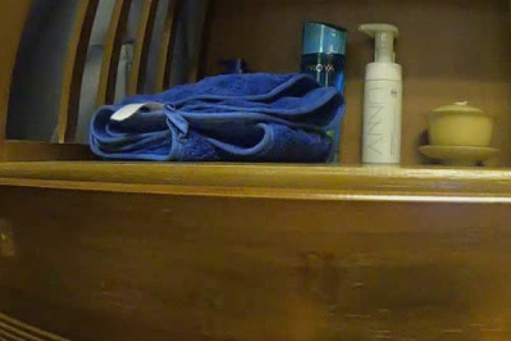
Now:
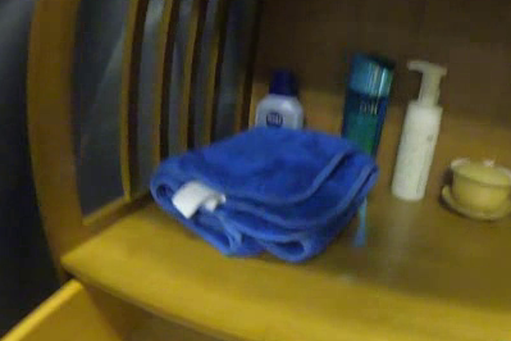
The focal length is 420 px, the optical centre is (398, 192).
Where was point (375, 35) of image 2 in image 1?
[322, 14]
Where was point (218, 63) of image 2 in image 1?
[170, 43]
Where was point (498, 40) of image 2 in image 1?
[439, 1]
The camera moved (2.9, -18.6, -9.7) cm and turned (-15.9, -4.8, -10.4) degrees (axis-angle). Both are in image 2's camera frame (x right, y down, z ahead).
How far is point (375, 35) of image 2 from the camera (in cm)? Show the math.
Match in image 1: (322, 14)
Lens distortion: too large to triangulate
Estimated depth ≈ 53.6 cm
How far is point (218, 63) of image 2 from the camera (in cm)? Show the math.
Match in image 1: (170, 43)
Lens distortion: too large to triangulate
Estimated depth ≈ 47.5 cm
